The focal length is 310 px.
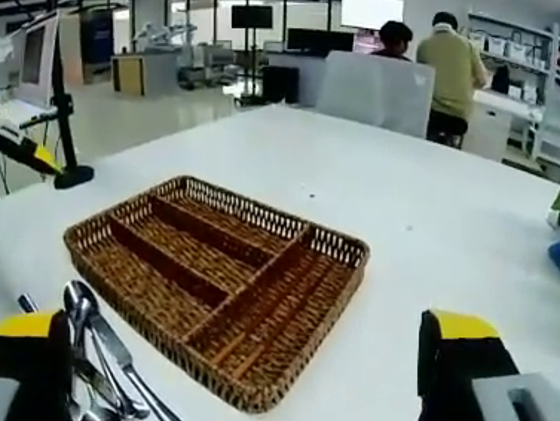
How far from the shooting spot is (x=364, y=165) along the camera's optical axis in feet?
2.46

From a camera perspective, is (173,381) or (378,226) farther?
(378,226)

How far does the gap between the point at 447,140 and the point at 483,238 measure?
1.97 m

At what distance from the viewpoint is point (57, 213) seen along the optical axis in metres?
0.48

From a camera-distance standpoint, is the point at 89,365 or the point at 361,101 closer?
the point at 89,365

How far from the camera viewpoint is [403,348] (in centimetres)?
31.8

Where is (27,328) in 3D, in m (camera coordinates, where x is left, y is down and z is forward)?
(0.084, 0.044, 0.077)

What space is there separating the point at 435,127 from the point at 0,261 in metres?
2.50

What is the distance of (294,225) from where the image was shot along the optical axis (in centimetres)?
45.6

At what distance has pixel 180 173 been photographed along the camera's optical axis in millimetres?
661

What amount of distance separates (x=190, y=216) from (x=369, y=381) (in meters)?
0.33

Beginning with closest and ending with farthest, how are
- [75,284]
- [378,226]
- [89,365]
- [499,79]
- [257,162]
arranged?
[89,365], [75,284], [378,226], [257,162], [499,79]

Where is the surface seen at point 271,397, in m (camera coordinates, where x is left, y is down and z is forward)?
(0.002, 0.165, 0.242)

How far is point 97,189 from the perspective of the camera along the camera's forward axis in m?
0.57

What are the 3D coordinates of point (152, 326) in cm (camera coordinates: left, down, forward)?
(12.4, 11.9, 28.2)

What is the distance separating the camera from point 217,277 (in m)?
0.40

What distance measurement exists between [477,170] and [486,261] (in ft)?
1.48

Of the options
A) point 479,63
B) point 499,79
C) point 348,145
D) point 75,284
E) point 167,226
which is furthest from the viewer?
point 499,79

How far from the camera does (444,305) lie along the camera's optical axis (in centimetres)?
37.1

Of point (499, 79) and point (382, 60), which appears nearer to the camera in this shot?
point (382, 60)

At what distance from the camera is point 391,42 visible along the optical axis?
1959 mm

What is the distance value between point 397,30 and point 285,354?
7.581 feet

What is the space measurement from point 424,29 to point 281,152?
503.3 centimetres
